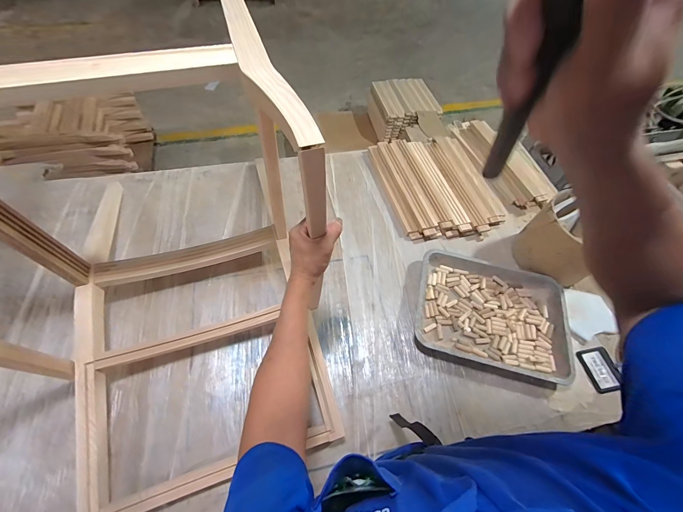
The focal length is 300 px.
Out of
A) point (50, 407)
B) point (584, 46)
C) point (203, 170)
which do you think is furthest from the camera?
point (203, 170)

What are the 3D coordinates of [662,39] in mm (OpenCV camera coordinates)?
(152, -103, 141)

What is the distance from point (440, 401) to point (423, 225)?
1.607 ft

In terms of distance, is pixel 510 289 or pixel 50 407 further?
pixel 510 289

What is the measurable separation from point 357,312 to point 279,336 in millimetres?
379

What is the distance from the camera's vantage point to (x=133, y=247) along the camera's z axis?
0.865 m

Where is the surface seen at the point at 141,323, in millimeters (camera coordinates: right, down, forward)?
(-502, 170, 752)

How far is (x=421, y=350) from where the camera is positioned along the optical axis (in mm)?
762

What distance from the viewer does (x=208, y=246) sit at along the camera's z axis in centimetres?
81.8

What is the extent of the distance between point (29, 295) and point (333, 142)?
1.743 metres

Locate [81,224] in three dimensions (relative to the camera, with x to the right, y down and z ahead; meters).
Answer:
(-0.778, -0.094, 0.897)

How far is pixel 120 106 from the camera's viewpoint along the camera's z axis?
5.960 feet

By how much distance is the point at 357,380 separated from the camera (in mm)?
713

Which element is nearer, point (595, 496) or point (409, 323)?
point (595, 496)

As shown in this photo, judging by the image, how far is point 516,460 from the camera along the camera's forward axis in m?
0.268

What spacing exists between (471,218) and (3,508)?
126.0 centimetres

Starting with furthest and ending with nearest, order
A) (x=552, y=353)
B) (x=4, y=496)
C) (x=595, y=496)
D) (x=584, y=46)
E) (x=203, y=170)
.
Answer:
(x=203, y=170), (x=552, y=353), (x=4, y=496), (x=595, y=496), (x=584, y=46)

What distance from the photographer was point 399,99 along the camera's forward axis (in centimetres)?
210.6

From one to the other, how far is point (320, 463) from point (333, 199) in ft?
2.404

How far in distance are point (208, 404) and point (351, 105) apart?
100.38 inches

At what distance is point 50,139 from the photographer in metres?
1.425

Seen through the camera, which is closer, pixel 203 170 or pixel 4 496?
pixel 4 496

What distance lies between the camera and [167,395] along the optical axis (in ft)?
2.230
